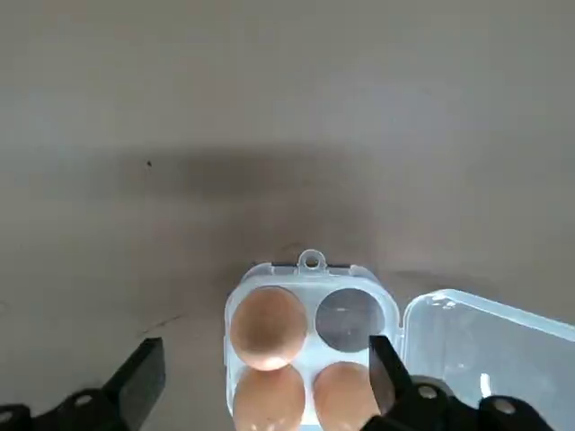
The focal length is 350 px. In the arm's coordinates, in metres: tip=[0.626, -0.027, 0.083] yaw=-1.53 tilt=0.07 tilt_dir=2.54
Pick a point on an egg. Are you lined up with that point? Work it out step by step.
Egg: pixel (268, 328)
Going straight down, the gripper lands at: (276, 306)
Offset right in the picture ≈ -0.003 m
Offset up in the picture ≈ -0.010 m
Picture right, in the arm's axes = (cos(yaw), sin(yaw)) = (cos(-1.53), sin(-1.53)) = (0.041, -0.999)
Picture up, in the arm's axes = (-sin(yaw), cos(yaw)) = (0.999, 0.041)
Move = offset right * picture right + offset up * picture up = -0.003 * (0.041, -0.999) + (-0.010) * (0.999, 0.041) = (-0.010, 0.003) m
Goal = tip + move = (0.626, -0.027) + (-0.010, 0.003) = (0.616, -0.024) m
Length of the move = sqrt((-0.010)^2 + 0.003^2) = 0.010 m
Lined up (within 0.02 m)? 0.010 < 0.02, so yes
